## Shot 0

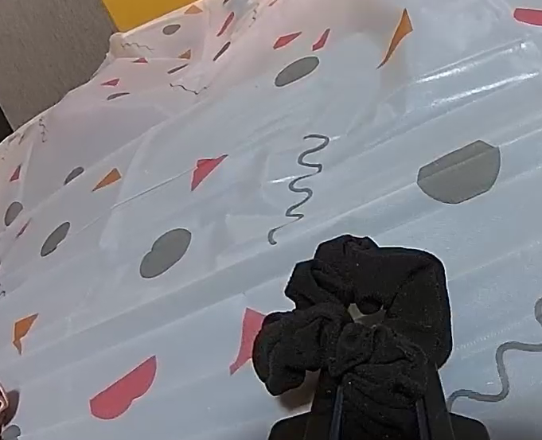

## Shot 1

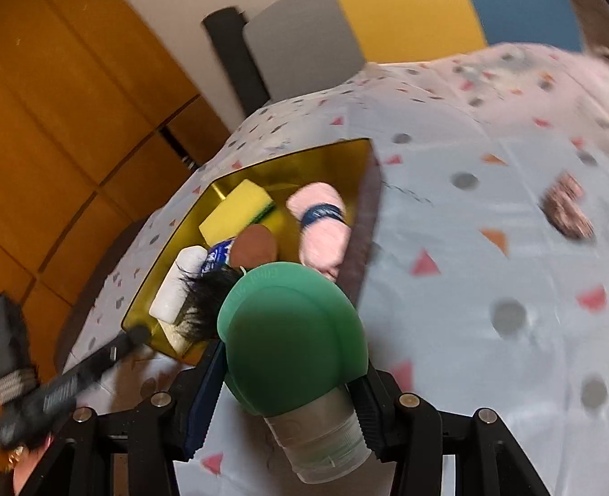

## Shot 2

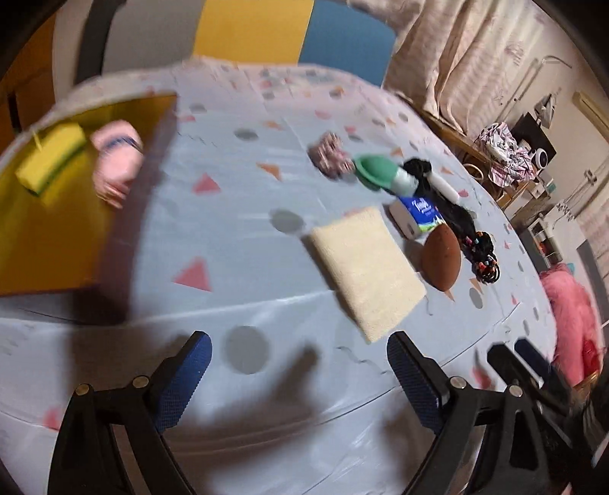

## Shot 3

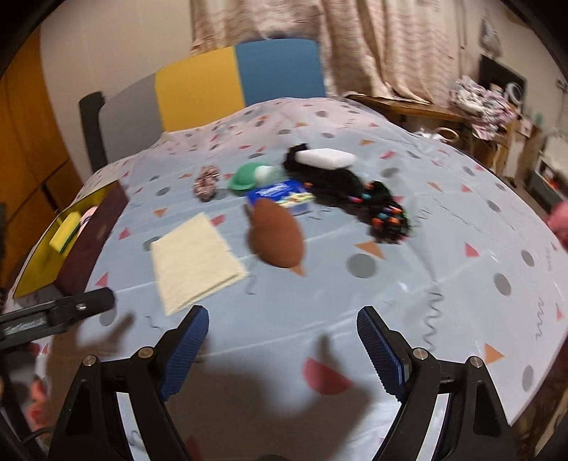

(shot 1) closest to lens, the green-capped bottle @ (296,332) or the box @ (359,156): the green-capped bottle
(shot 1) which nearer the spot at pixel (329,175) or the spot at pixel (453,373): the spot at pixel (453,373)
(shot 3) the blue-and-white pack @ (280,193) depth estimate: 26.5 cm
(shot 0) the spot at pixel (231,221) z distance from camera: 21.7 cm
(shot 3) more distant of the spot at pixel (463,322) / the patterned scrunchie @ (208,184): the patterned scrunchie @ (208,184)
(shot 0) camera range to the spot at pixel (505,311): 11.8 cm
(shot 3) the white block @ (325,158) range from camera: 28.3 cm
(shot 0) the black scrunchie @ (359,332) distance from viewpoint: 10.6 cm
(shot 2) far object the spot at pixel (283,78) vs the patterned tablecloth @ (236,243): the spot at pixel (283,78)
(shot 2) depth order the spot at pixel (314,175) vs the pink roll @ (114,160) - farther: the spot at pixel (314,175)
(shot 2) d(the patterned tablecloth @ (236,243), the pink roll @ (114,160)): 14.0 cm
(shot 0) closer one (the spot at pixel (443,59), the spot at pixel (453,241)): the spot at pixel (453,241)
